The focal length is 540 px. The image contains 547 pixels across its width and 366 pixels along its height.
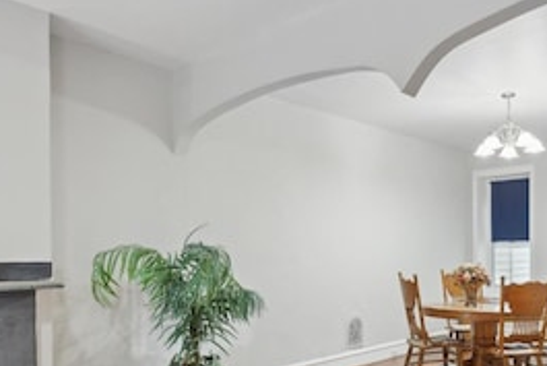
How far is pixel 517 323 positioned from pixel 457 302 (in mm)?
740

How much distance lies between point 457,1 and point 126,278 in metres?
2.81

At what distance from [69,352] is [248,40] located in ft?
7.72

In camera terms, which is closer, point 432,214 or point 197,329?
point 197,329

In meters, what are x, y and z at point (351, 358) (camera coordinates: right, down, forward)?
(0.84, 1.84, 5.41)

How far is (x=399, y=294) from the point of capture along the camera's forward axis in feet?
20.2

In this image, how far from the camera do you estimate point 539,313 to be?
3741 millimetres

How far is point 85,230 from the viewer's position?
3890 mm

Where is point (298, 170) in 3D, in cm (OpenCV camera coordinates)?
(28, -9, 530)

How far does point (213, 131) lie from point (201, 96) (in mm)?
506

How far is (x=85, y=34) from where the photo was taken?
12.8 ft

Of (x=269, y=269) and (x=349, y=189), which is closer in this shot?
(x=269, y=269)

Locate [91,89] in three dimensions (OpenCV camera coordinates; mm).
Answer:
(-1161, -580, 4080)

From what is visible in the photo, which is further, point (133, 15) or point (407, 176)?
point (407, 176)

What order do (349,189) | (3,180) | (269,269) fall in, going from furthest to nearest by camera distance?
1. (349,189)
2. (269,269)
3. (3,180)

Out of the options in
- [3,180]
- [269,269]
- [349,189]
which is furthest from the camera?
[349,189]

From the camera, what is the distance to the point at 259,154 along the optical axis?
4996mm

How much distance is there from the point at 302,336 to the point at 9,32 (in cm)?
322

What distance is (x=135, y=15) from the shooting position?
11.7 ft

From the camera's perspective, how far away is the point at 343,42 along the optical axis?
10.5 feet

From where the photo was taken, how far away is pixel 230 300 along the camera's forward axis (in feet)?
12.2

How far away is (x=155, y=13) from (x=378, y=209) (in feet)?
11.1

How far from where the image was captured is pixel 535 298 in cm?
372
